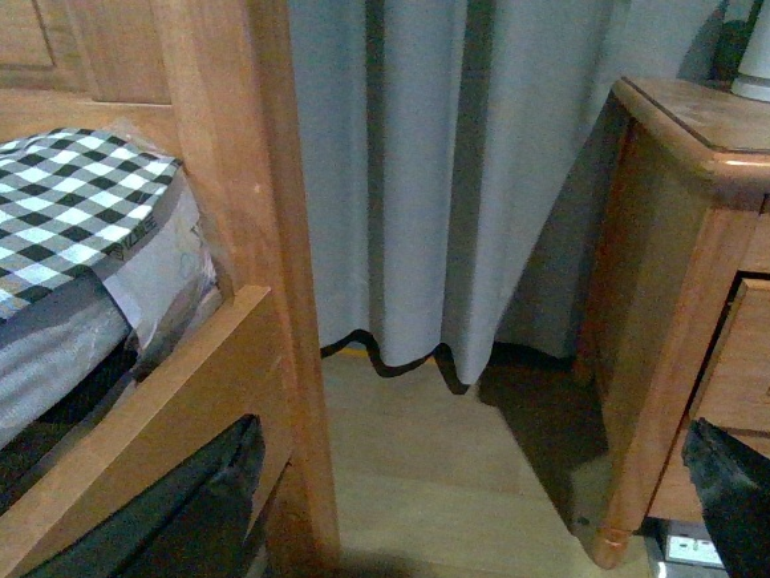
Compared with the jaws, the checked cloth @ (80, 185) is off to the left.
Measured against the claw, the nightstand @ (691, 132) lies right.
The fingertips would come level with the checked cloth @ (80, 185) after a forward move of twenty-two centimetres.
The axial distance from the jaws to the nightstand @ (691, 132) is thirty-four centimetres.
